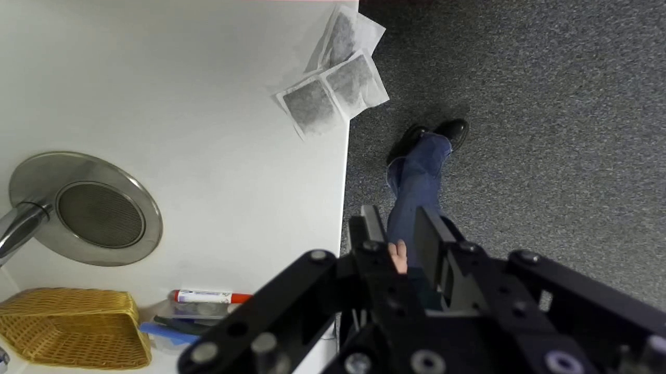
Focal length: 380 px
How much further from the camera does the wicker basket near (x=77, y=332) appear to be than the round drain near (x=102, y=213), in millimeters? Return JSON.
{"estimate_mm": 154}
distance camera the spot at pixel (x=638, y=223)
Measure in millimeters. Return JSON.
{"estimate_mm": 2080}
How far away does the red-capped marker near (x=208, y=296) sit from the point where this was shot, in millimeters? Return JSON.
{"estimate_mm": 698}
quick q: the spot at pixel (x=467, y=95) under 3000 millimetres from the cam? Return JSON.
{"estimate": true}
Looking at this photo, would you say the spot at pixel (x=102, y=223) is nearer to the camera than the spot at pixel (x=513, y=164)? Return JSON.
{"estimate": true}
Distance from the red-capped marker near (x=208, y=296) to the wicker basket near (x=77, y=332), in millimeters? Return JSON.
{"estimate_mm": 295}
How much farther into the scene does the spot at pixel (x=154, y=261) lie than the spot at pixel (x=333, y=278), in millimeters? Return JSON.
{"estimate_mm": 541}
